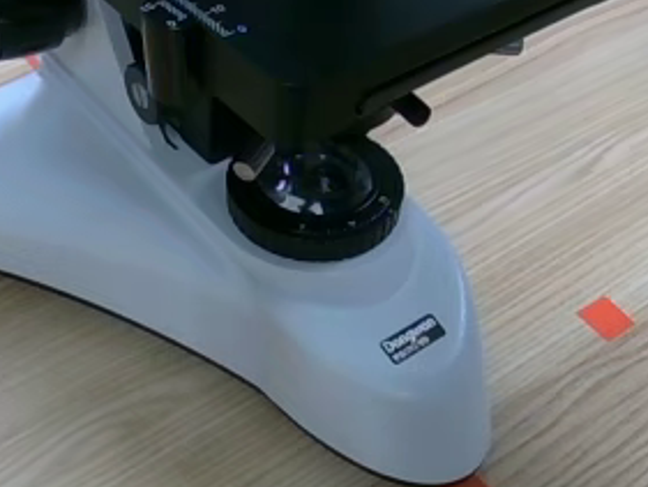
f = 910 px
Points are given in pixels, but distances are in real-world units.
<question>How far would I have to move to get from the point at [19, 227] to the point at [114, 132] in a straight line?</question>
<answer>0.055 m</answer>
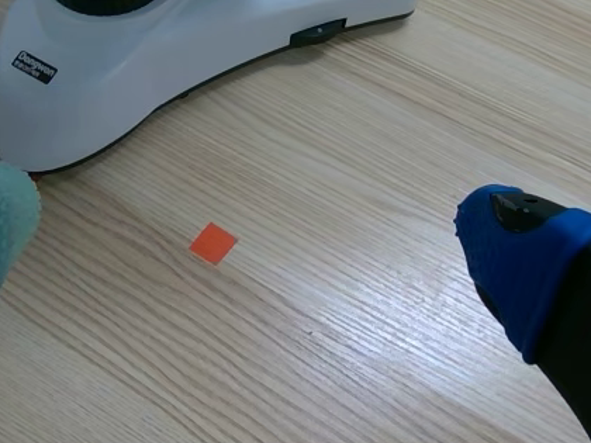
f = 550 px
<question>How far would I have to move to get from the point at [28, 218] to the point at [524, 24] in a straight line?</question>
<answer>0.405 m</answer>
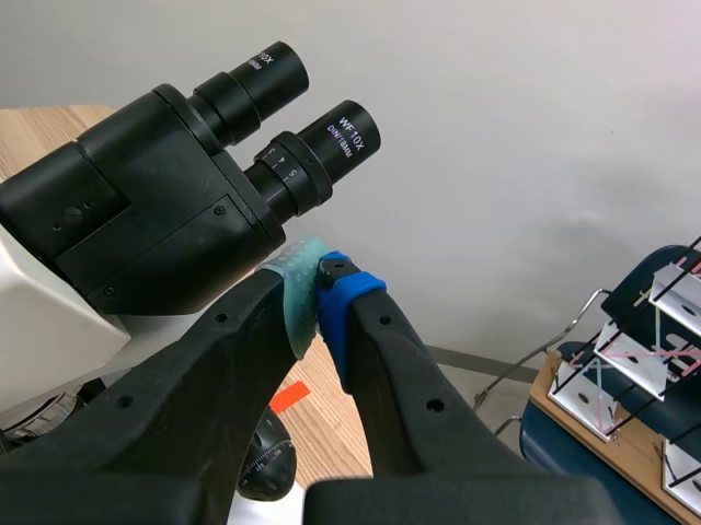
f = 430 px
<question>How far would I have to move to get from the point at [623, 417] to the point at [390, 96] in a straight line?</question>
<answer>0.954 m</answer>
